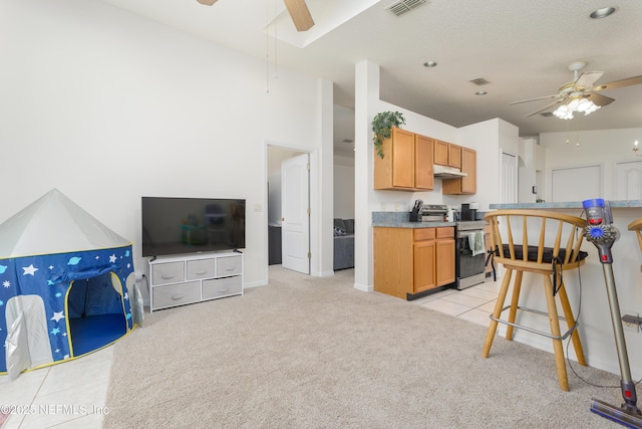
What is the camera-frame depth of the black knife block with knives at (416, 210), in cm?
428.7
